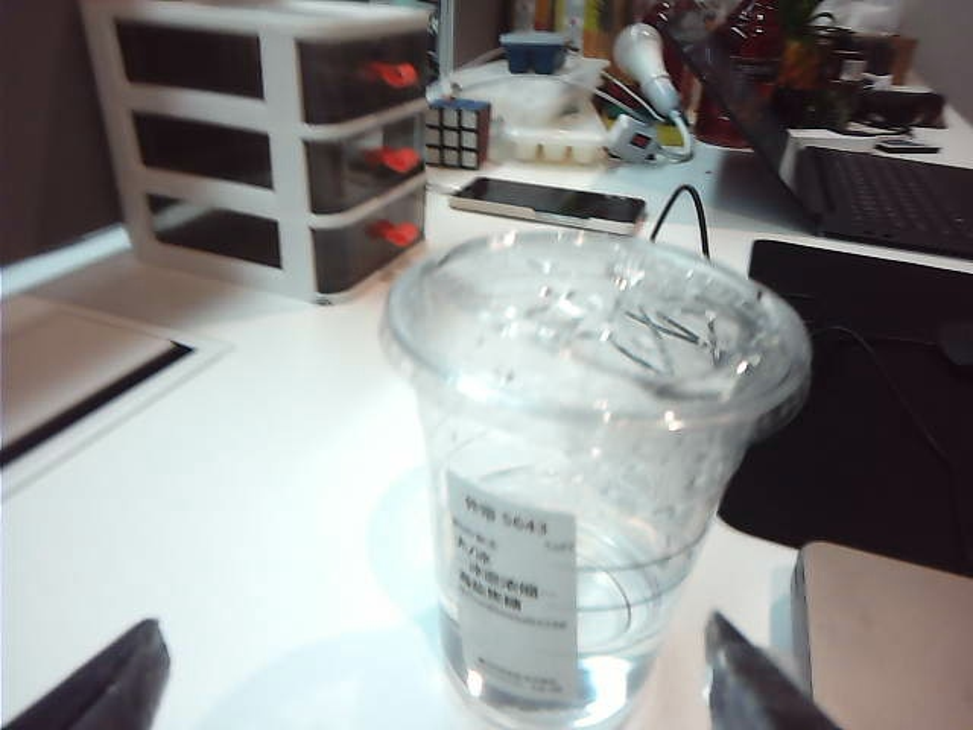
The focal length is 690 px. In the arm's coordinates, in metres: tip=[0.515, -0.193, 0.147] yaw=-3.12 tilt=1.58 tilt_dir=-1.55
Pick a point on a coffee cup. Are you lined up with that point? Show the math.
Coffee cup: pixel (593, 457)
Spot straight below the gripper: below the image
Gap right in the image ~ 0.027 m
Gap up in the image ~ 0.039 m
Image right, in the arm's axes = (cos(yaw), sin(yaw)) = (cos(-3.12), sin(-3.12)) = (-1.000, -0.022)
Image up, in the arm's axes = (-sin(yaw), cos(yaw)) = (0.022, -1.000)
Move = gap right * image right + gap up * image up = 0.027 * (-1.000, -0.022) + 0.039 * (0.022, -1.000) = (-0.026, -0.040) m
New position = tip + move = (0.515, -0.193) + (-0.026, -0.040) = (0.489, -0.233) m
Distance to move = sqrt((-0.026)**2 + (-0.040)**2) = 0.048 m
Lined up (within 0.02 m)? 0.048 >= 0.02, so no
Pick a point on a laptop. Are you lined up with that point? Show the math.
Laptop: pixel (890, 639)
Spot straight below the gripper: below the image
Gap right in the image ~ 0.123 m
Gap up in the image ~ 0.077 m
Image right, in the arm's axes = (cos(yaw), sin(yaw)) = (cos(-3.12), sin(-3.12)) = (-1.000, -0.022)
Image up, in the arm's axes = (-sin(yaw), cos(yaw)) = (0.022, -1.000)
Move = gap right * image right + gap up * image up = 0.123 * (-1.000, -0.022) + 0.077 * (0.022, -1.000) = (-0.121, -0.080) m
New position = tip + move = (0.515, -0.193) + (-0.121, -0.080) = (0.394, -0.273) m
Distance to move = sqrt((-0.121)**2 + (-0.080)**2) = 0.145 m
Lined up (within 0.02 m)? 0.145 >= 0.02, so no
